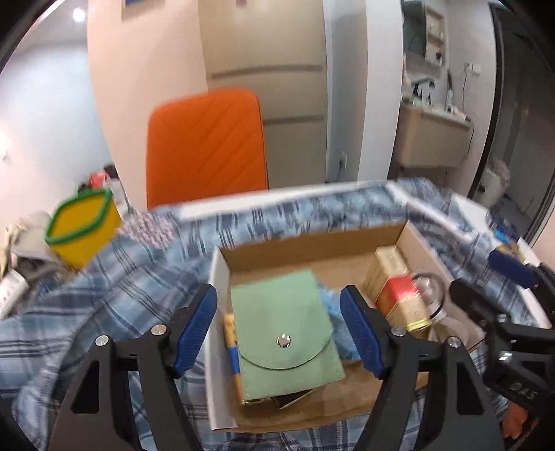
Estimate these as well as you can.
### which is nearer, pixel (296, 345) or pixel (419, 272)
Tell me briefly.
Pixel (296, 345), it seems.

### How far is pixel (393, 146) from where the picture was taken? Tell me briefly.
Close to 119.1 cm.

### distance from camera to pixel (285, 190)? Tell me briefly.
About 38.5 cm.

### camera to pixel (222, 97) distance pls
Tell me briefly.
The depth is 42.6 cm.

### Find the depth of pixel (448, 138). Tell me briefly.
Depth: 103.8 cm.

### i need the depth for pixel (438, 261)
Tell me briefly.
Roughly 18.6 cm from the viewpoint.

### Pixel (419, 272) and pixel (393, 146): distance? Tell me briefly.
Somewhere around 130.9 cm.

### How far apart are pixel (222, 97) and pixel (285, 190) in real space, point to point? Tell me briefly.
About 28.9 cm, straight-line.

